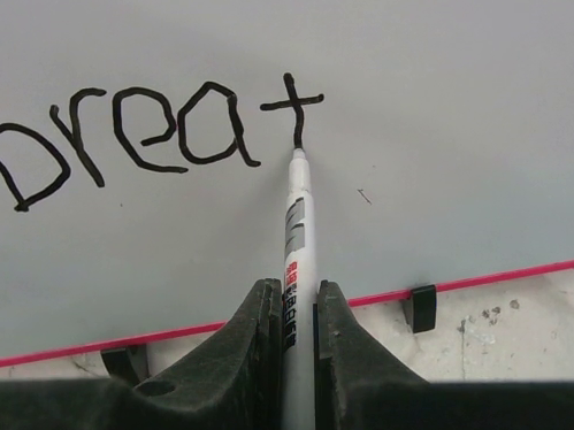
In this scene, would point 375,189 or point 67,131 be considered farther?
point 375,189

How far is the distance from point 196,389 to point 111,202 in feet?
0.503

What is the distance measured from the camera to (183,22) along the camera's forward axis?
17.0 centimetres

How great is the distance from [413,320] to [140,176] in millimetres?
158

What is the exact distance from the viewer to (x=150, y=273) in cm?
23.5

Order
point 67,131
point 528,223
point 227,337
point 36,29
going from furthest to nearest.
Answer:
point 528,223 → point 67,131 → point 36,29 → point 227,337

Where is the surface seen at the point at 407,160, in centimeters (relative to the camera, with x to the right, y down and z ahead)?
(5.2, -2.3, 21.1)

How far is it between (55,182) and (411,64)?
0.474ft

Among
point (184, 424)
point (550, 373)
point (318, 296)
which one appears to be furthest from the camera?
point (550, 373)

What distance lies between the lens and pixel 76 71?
0.579 ft

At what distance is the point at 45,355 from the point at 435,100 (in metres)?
0.225

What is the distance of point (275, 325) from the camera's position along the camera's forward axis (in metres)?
0.112

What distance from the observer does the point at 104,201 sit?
0.209m

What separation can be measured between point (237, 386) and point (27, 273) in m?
0.190

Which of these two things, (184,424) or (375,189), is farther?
(375,189)

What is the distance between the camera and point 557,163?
0.220m

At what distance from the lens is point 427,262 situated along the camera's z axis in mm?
249

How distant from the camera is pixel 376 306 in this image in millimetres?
291

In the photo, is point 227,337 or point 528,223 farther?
point 528,223

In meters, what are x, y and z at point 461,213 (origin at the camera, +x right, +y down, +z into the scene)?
(0.083, -0.001, 0.232)

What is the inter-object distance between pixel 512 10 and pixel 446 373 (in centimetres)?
19.5

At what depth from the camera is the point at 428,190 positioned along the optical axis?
0.728 feet

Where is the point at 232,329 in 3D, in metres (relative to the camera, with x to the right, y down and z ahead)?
(-0.011, 0.024, 0.104)
